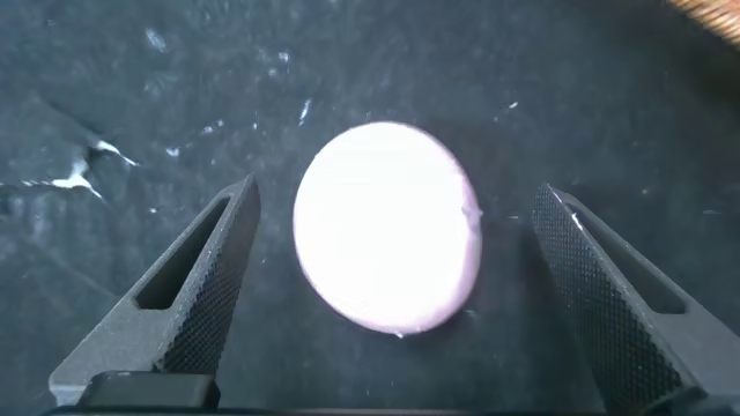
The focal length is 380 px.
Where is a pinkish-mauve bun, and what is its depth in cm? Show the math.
Position in the image: (386, 214)
Opposite edges: (387, 123), (387, 332)
Size in pixels = 332 - 123 = 209 px
Actual size: about 6.4 cm
Depth = focal length * actual size / size in pixels = 380 * 6.4 / 209 = 11.6 cm
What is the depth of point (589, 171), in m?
0.15
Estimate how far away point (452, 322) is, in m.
0.15
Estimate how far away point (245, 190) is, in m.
0.12
